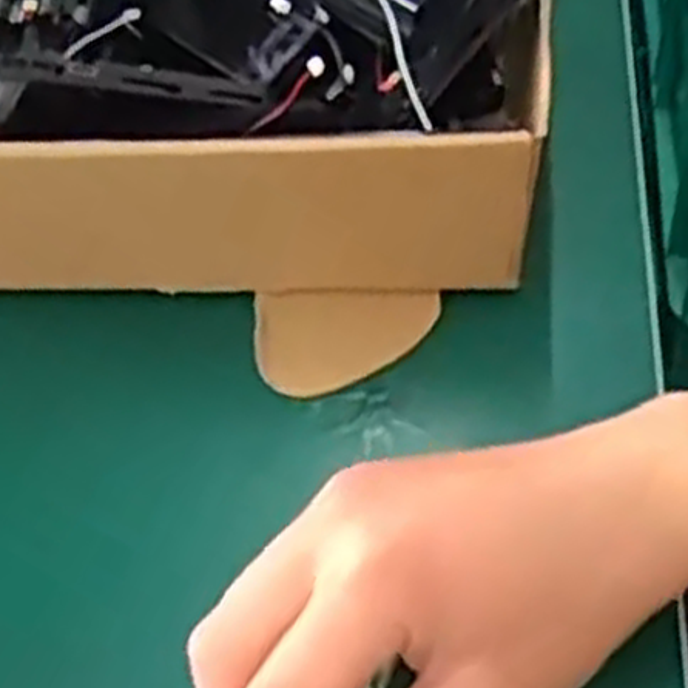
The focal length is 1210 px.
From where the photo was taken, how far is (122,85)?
1.283ft

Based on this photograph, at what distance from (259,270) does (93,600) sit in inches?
4.92

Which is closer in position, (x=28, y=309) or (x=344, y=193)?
(x=344, y=193)

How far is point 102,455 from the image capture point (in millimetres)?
386

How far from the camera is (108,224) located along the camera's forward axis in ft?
1.300

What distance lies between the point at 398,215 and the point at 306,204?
30mm

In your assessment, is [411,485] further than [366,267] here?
No

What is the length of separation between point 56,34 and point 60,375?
12.1cm

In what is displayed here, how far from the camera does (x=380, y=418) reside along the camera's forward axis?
392mm

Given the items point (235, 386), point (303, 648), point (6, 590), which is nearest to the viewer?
point (303, 648)

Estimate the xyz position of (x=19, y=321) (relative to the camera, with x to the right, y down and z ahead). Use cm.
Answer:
(-11.4, -0.8, 42.3)

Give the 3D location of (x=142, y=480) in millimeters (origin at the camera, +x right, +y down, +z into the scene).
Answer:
(-64, 43, 382)

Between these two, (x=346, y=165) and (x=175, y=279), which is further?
(x=175, y=279)

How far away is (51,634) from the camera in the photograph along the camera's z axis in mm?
352

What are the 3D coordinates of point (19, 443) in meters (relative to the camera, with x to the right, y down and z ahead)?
(-0.106, 0.032, 0.391)

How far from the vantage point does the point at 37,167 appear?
0.370m

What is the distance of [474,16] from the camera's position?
411 mm

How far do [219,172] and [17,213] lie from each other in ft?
0.234

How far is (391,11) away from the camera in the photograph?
40.8 centimetres

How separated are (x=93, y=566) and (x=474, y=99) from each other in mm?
218

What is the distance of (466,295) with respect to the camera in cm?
41.5

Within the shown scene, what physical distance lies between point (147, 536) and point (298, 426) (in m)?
0.060

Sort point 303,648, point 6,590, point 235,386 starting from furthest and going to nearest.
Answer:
point 235,386 → point 6,590 → point 303,648
